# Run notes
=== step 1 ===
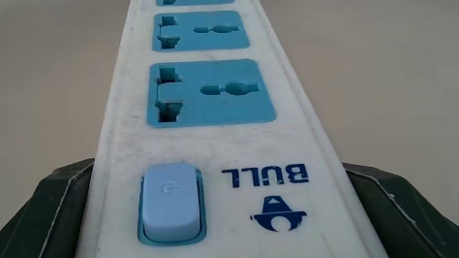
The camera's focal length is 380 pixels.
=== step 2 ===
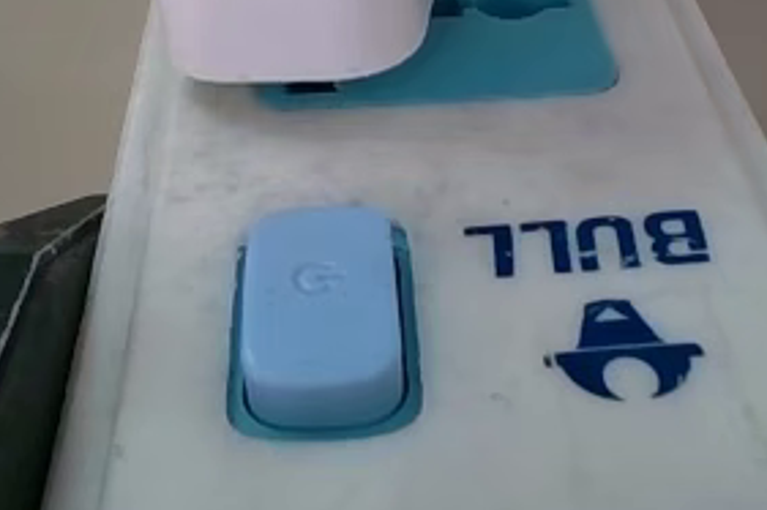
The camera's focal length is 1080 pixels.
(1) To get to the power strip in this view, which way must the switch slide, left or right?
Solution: right
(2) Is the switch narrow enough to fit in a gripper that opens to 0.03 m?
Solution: yes
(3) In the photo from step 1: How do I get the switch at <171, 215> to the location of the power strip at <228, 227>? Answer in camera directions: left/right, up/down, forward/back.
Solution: right: 0.010 m, down: 0.002 m and forward: 0.001 m
